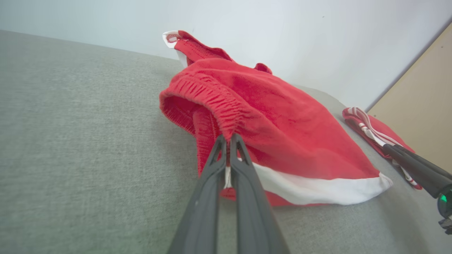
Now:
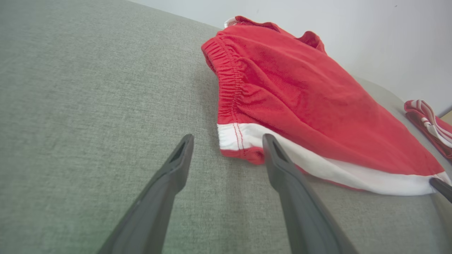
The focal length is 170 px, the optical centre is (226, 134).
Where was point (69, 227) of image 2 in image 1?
out of view
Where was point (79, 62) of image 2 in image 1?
out of view
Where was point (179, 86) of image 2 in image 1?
[76, 168]
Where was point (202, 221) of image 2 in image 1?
out of view
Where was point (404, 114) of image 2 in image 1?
[343, 121]
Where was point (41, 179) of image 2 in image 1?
out of view
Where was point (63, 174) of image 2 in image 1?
out of view
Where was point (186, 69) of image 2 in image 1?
[90, 135]
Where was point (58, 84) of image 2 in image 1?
out of view
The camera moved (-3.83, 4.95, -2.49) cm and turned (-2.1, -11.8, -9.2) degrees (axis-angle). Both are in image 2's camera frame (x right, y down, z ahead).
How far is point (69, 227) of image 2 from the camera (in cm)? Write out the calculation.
Match in image 1: out of view, so can't triangulate
Estimated depth ≈ 8.3 cm
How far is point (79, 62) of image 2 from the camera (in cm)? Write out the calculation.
Match in image 1: out of view, so can't triangulate
Estimated depth ≈ 14.1 cm
